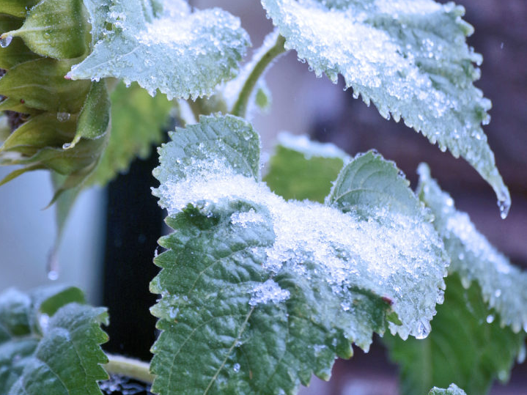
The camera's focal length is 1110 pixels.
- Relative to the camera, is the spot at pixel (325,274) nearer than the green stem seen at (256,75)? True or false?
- True.
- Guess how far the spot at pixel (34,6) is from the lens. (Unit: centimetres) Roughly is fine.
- 33 centimetres.
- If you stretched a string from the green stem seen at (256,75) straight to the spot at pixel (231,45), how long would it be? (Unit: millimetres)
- 39 millimetres.
